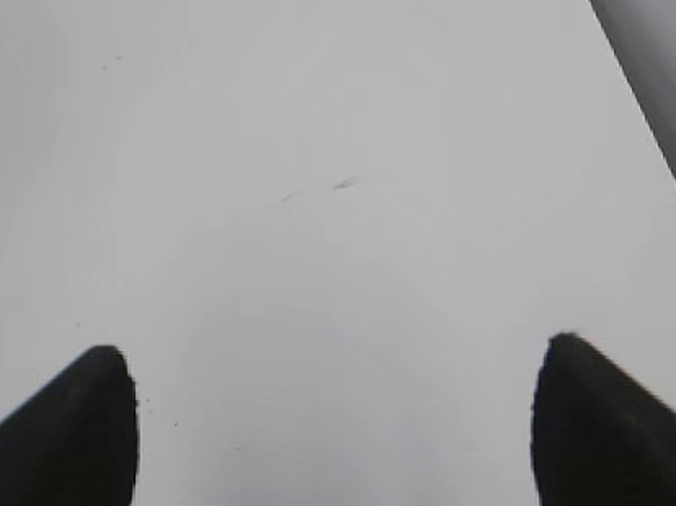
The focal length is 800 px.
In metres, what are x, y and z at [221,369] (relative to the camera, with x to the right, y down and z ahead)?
(-0.051, 0.051, 0.351)

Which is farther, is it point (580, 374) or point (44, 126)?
point (44, 126)

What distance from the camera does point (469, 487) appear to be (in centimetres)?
33.2

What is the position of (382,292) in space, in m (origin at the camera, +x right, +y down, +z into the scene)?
(0.021, 0.019, 0.376)

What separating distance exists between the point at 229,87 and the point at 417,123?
0.339 ft

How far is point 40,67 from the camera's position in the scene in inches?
16.93

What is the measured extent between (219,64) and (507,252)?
187 mm

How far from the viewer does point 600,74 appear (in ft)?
1.502

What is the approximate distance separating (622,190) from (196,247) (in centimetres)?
22.1

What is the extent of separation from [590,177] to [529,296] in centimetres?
8.3

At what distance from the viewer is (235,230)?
387 millimetres

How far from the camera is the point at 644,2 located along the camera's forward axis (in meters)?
0.481

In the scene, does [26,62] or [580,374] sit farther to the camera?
[26,62]

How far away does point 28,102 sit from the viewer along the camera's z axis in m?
0.417

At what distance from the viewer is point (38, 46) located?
437 mm

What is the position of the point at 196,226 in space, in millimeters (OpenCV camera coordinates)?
(-68, -13, 387)

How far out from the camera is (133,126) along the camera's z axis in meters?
0.414

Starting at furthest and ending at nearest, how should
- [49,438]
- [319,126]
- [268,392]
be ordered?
[319,126]
[268,392]
[49,438]

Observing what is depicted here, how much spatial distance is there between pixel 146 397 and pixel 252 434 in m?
0.048

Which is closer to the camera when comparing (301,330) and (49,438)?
(49,438)

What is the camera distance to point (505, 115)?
43.8 cm

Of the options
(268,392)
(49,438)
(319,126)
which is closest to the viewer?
(49,438)

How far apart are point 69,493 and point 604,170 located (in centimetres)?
37.8
